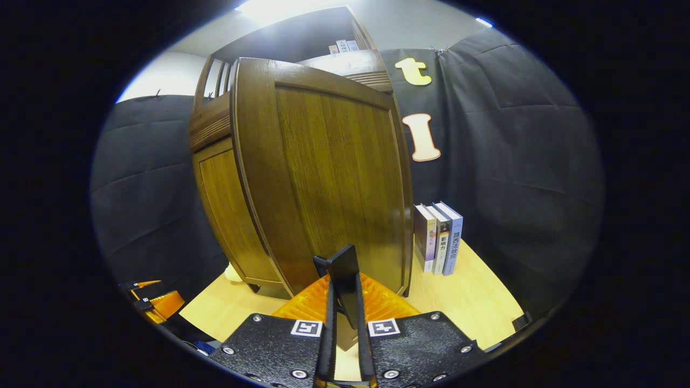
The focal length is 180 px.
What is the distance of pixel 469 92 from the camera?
538mm

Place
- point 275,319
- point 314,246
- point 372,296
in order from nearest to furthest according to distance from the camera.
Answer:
1. point 275,319
2. point 372,296
3. point 314,246

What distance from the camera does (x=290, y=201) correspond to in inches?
4.82

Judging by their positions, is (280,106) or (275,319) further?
(280,106)

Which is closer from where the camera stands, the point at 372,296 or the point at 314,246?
the point at 372,296

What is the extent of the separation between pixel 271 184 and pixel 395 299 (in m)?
0.12

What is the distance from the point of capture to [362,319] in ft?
0.24

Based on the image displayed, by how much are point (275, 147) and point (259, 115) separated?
3.0 centimetres

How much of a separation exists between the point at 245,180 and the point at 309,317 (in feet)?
0.33

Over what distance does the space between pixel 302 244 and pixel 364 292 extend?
0.208 ft

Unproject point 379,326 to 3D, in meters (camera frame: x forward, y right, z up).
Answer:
(0.062, 0.017, -0.072)

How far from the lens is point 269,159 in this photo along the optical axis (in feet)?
0.35

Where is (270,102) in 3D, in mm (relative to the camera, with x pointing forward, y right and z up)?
(100, -55, 80)

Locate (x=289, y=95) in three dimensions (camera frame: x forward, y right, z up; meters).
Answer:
(0.111, -0.046, 0.094)

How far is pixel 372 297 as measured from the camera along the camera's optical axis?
0.10 meters

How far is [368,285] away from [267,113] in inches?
6.35

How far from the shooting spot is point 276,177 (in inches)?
4.44

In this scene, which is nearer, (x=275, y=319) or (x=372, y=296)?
(x=275, y=319)

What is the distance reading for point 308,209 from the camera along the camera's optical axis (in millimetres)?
132

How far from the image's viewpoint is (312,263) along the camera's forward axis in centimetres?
13.4

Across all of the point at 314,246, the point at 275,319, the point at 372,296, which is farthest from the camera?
the point at 314,246

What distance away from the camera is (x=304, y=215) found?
130 mm

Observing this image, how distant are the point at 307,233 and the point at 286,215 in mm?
25
